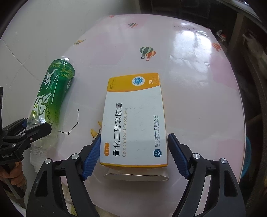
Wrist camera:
Query: So which is further, the pink balloon-print table at <192, 87> or the capsule box at <135, 118>?
Result: the pink balloon-print table
Query: Tell me the width of the capsule box at <135, 118> in the real world.
Result: 6.6 centimetres
